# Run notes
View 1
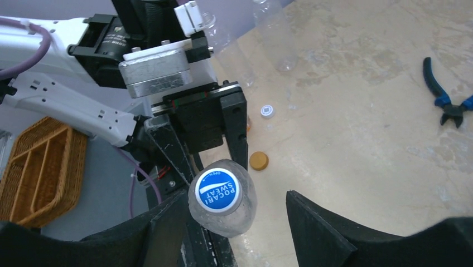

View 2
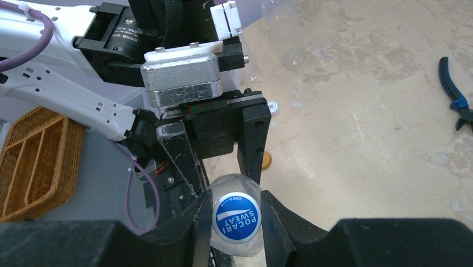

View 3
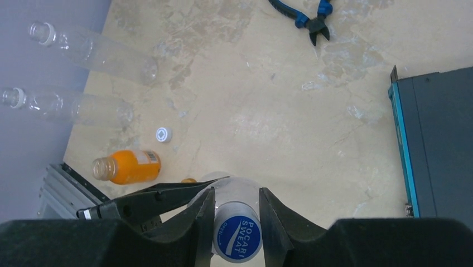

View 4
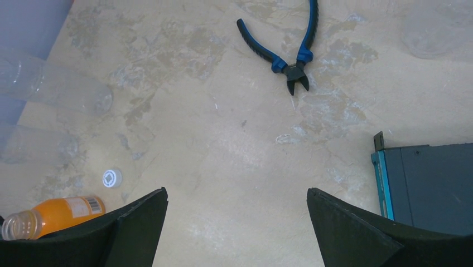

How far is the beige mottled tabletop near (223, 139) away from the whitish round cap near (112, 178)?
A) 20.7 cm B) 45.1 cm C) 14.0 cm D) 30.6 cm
A
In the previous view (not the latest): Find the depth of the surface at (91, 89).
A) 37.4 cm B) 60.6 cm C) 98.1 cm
B
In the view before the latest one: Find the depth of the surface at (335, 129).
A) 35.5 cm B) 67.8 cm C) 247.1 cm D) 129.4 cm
A
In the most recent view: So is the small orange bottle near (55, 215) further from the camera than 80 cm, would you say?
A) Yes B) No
B
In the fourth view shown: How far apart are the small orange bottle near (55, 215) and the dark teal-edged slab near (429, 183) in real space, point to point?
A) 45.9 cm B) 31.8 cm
A
